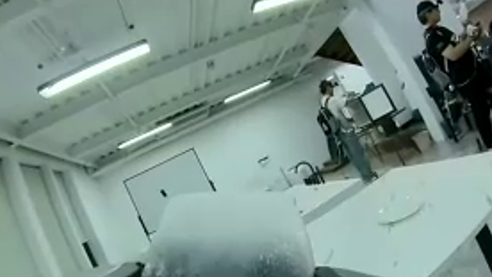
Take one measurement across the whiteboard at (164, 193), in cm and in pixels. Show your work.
Actual size ≈ 122.8 cm
Endpoints: (136, 208), (206, 173)
Size in pixels = sqrt((206 - 136)^2 + (208 - 173)^2) = 78 px
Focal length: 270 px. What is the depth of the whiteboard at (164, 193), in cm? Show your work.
Depth = focal length * actual size / size in pixels = 270 * 122.8 / 78 = 425.1 cm
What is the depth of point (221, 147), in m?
4.90
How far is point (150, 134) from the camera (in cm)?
486.8
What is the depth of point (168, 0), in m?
2.54
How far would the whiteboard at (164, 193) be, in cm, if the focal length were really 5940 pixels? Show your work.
Depth = focal length * actual size / size in pixels = 5940 * 122.8 / 78 = 9351.7 cm
